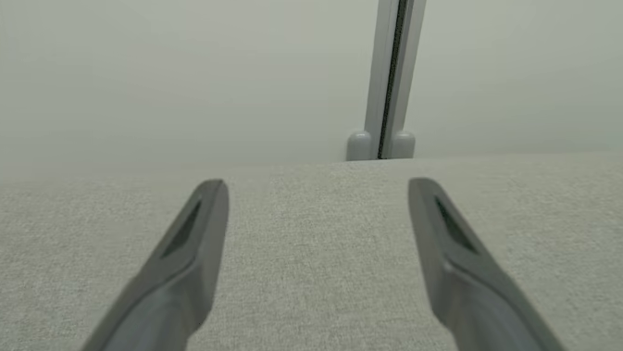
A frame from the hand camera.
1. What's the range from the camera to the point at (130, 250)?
28.6 centimeters
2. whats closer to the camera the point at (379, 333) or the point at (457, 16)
The point at (379, 333)
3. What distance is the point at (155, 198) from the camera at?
34.1 centimeters
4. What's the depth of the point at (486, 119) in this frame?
75.3 centimeters
